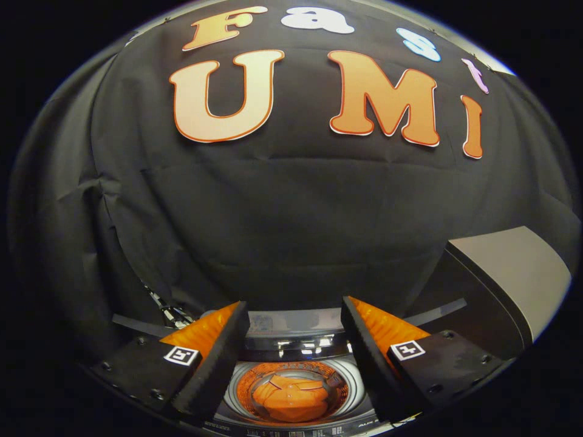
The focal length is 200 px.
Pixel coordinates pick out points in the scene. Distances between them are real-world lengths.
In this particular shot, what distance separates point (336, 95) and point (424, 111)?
291mm

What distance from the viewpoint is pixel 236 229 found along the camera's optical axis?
0.585 m

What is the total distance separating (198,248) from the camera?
2.029 ft

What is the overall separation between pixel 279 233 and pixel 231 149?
0.308m

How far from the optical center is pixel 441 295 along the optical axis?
22.7 centimetres

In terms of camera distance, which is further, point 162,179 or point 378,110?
point 162,179

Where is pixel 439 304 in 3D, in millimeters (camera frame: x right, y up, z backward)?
(242, -158, -227)

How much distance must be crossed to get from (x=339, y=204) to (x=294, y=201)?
0.129m

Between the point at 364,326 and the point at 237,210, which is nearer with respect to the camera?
the point at 364,326

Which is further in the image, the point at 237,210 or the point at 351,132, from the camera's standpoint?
the point at 237,210

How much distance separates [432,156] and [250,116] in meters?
0.557

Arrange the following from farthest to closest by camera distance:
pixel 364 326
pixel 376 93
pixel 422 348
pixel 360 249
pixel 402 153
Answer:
pixel 360 249, pixel 402 153, pixel 376 93, pixel 364 326, pixel 422 348

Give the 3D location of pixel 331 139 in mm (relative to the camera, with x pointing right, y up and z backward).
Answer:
(101, 235, -469)

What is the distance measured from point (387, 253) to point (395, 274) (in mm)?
147

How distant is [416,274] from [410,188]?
1.463 feet

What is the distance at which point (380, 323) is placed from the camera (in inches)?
3.81

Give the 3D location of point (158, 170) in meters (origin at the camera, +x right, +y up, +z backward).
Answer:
(-0.409, 0.175, -0.496)

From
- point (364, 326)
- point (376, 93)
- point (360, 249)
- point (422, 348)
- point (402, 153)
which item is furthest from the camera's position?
point (360, 249)

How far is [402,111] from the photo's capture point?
1.382 feet

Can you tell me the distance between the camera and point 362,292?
72.5cm

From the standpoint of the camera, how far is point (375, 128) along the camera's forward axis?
45.3cm

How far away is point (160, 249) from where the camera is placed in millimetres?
599

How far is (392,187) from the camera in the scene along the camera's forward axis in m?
0.537
